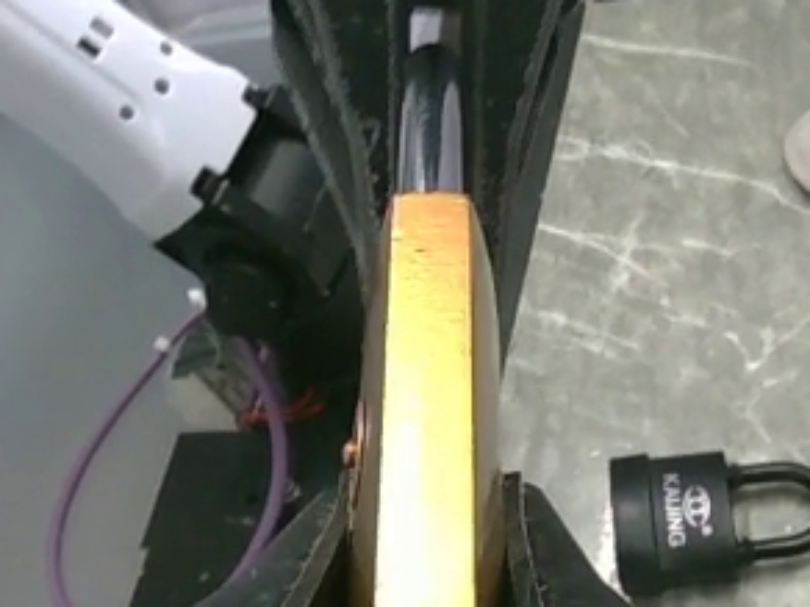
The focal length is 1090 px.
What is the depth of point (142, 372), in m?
0.600
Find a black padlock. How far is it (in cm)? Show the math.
Position in the image: (681, 539)
Opposite edges: (722, 452), (727, 579)
Span in the image = sqrt((727 - 722)**2 + (579 - 452)**2) = 127 px
Real span ~ 5.1 cm
Distance from the camera = focal length * real span / span in the image = 1090 * 5.1 / 127 = 43.8 cm
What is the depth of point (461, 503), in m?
0.097
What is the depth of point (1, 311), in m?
0.671
